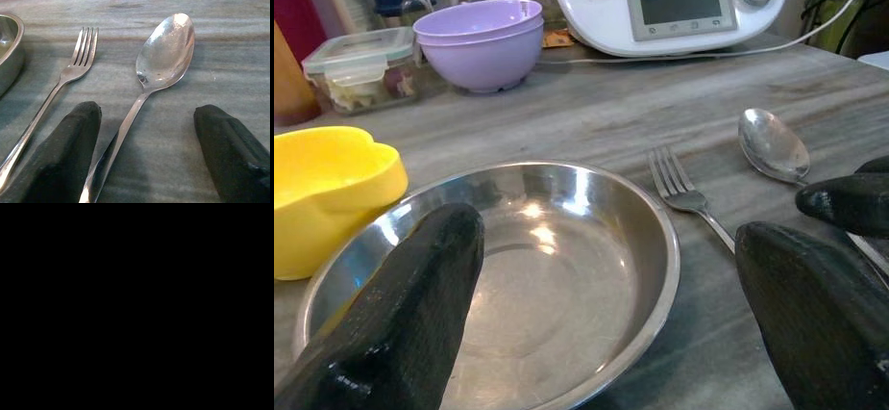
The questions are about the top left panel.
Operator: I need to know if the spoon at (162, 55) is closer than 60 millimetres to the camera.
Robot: no
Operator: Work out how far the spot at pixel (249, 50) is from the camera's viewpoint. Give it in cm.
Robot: About 12.1 centimetres.
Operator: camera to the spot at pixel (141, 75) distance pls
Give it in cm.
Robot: Approximately 12.4 centimetres.
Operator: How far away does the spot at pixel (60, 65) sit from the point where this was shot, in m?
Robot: Maybe 0.148 metres.
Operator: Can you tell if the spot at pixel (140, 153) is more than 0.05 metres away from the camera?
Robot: yes
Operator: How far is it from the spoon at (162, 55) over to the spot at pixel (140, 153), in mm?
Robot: Roughly 77 millimetres in a straight line.
